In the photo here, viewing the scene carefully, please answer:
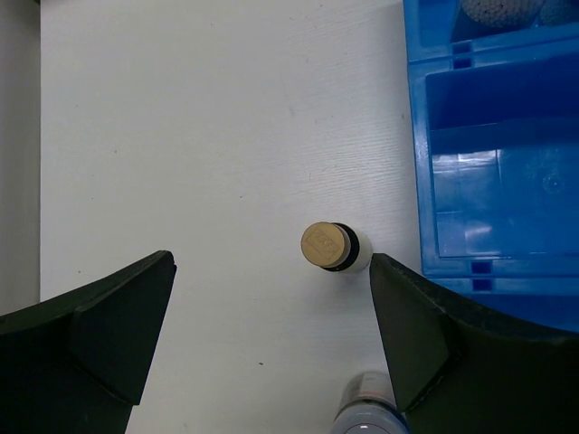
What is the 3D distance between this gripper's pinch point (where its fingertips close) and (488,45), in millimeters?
220

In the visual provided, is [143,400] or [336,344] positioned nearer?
[336,344]

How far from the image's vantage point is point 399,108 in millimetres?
363

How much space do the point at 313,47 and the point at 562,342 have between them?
0.41 m

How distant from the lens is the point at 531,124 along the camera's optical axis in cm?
32.2

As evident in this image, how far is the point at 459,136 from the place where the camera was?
13.36 inches

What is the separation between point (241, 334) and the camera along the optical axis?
15.23 inches

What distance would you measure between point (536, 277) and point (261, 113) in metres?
0.31

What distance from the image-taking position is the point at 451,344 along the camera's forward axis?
76 mm

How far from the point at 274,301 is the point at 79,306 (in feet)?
1.00

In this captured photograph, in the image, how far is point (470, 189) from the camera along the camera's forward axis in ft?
1.09

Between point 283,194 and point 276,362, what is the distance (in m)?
0.18

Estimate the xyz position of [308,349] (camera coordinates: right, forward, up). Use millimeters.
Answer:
(27, 364, -132)

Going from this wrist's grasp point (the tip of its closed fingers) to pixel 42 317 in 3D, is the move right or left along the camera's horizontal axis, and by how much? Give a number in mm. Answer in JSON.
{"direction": "left", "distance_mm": 48}

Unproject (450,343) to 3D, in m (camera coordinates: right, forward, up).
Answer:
(0.037, 0.077, -0.027)

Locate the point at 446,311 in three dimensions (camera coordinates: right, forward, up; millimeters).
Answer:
(39, 84, -22)

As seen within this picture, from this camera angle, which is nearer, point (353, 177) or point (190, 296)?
point (353, 177)

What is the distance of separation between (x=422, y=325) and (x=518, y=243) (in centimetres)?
28.4

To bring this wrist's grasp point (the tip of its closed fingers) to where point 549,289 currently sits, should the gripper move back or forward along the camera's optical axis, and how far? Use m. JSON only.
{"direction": "forward", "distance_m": 0.064}

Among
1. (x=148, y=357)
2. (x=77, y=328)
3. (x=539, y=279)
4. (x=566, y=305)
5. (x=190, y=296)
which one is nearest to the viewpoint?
(x=77, y=328)

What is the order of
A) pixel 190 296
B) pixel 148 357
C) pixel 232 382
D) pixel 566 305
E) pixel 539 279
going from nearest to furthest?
pixel 148 357
pixel 539 279
pixel 566 305
pixel 232 382
pixel 190 296

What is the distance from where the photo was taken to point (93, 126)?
483 mm

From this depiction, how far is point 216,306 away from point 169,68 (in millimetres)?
306

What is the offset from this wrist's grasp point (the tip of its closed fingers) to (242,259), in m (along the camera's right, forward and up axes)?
(-0.040, 0.247, -0.026)

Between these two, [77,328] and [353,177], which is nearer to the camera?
[77,328]

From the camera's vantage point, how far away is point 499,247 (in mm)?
320

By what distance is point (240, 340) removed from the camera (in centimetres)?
38.7
